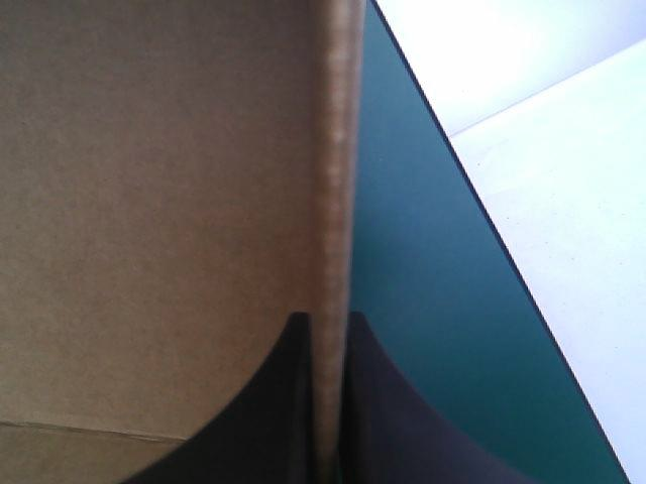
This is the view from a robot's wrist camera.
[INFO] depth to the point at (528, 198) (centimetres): 25.9
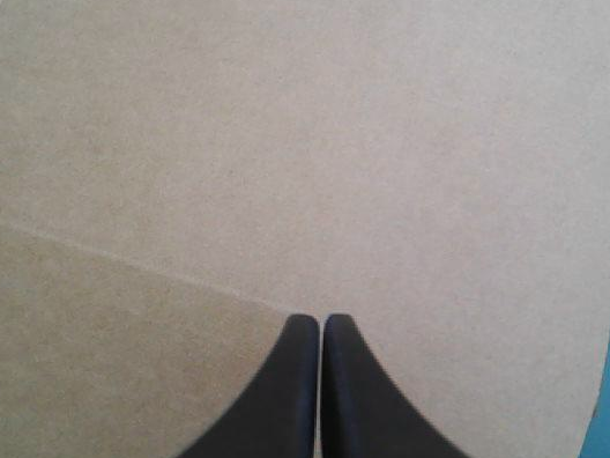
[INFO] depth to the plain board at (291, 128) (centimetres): 23.1
